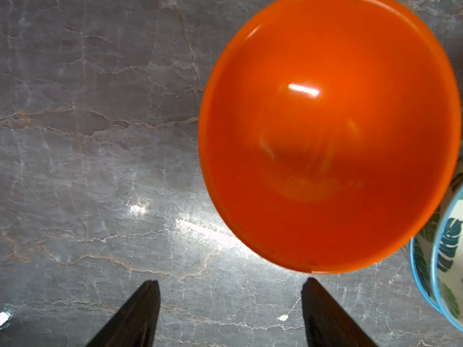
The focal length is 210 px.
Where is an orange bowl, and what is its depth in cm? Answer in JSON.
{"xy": [329, 119], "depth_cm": 12.2}
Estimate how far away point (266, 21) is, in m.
0.08
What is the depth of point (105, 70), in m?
0.14
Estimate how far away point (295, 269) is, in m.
0.09
